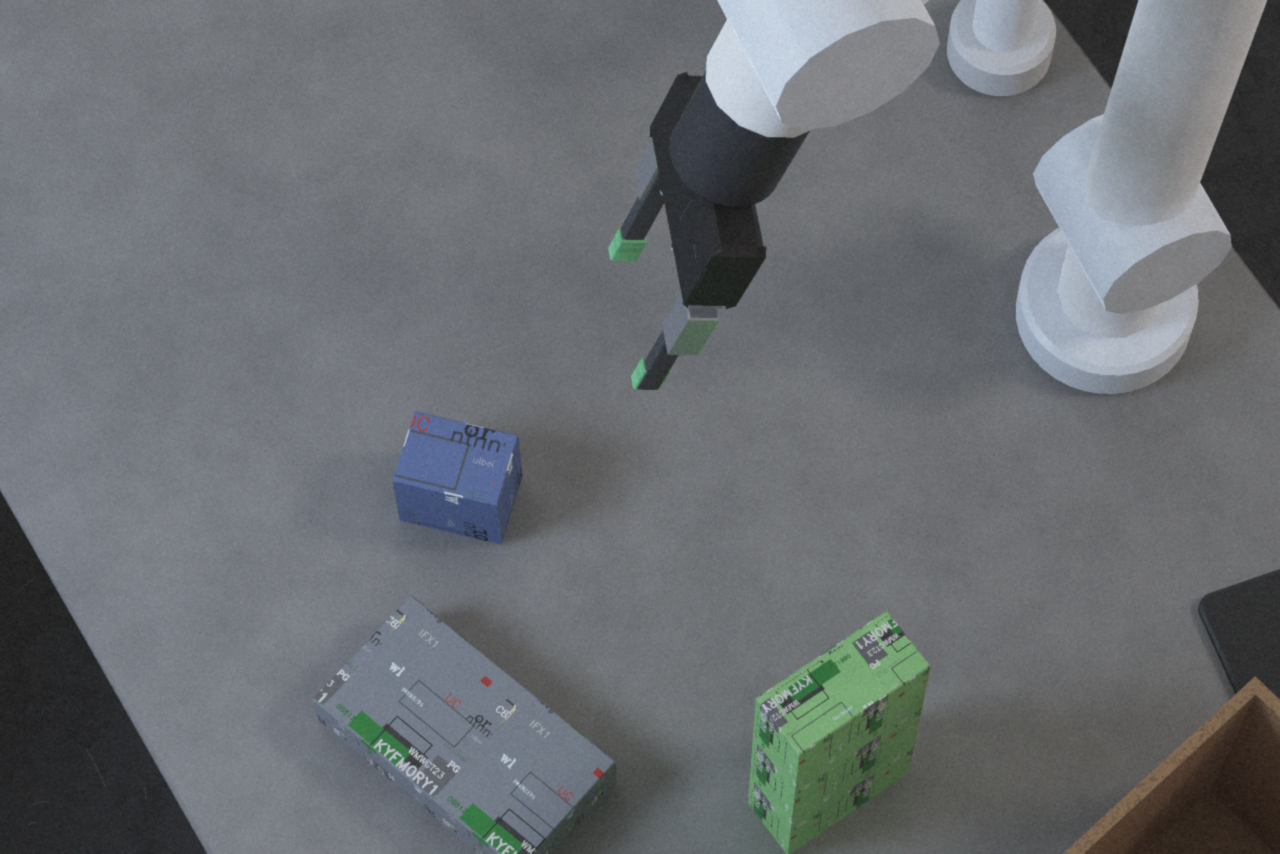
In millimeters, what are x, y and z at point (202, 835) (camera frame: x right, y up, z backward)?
(-258, -241, -1980)

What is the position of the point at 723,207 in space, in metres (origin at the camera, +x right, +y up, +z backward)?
(0.042, 0.110, -1.685)

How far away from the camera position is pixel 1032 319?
2.079m

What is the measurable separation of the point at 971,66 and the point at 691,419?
29.9 centimetres

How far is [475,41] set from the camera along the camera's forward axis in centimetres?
220.4

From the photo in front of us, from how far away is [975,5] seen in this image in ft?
7.126

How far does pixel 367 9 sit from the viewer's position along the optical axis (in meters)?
2.215

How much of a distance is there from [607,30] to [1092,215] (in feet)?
1.323

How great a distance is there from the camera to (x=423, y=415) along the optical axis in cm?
202.3

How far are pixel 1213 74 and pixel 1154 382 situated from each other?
34.7 centimetres

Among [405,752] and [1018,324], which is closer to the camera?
[405,752]

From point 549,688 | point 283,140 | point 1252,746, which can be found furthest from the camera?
point 283,140

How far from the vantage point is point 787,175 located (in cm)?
216.1

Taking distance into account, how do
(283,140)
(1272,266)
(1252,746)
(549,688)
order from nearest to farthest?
(1252,746) → (549,688) → (283,140) → (1272,266)

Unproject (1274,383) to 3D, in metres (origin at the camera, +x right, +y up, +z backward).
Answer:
(0.396, 0.027, -2.098)

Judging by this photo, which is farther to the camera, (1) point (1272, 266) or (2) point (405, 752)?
(1) point (1272, 266)

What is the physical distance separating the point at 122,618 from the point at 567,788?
0.300 meters

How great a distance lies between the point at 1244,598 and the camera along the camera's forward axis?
202.9 cm

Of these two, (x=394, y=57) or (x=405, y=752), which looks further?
(x=394, y=57)

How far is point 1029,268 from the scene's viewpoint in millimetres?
2093

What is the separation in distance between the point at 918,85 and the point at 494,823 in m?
0.579

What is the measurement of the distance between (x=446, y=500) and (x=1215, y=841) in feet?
1.632

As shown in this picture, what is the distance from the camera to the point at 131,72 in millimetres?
2196
